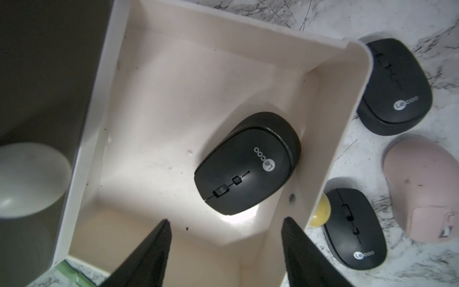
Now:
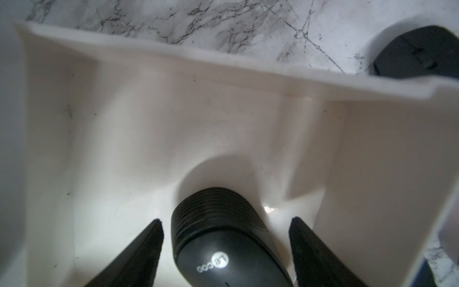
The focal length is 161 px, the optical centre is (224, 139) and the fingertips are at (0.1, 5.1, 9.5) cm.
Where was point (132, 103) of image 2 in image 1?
[167, 64]
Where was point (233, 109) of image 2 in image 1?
[241, 74]
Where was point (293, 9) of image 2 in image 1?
[293, 15]
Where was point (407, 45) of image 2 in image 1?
[373, 50]
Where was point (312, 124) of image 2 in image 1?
[295, 92]
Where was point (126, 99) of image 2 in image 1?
[163, 59]
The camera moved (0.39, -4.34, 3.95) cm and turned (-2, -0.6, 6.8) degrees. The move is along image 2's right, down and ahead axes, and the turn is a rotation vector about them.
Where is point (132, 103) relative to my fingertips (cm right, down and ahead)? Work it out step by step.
Same point in image 1: (167, 64)
Lens distortion: small, but non-square pixels can throw off triangulation
Depth ≈ 10.6 cm
Right of the camera ≈ -6.0 cm
Down from the camera ≈ -2.2 cm
Offset = (right, down, depth) - fingertips = (-6.0, -2.2, 10.6) - (0.1, 5.1, 9.5) = (-6.1, -7.3, 1.1) cm
Would closing now pinch that exact spot? no
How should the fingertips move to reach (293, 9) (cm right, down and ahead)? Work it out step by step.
Same point in image 1: (293, 15)
Lens distortion: small, but non-square pixels can throw off triangulation
Depth ≈ 15.0 cm
Right of the camera ≈ 6.5 cm
Down from the camera ≈ -11.3 cm
Offset = (right, down, depth) - fingertips = (6.5, -11.3, 15.0) - (0.1, 5.1, 9.5) = (6.4, -16.4, 5.5) cm
Would closing now pinch that exact spot? no
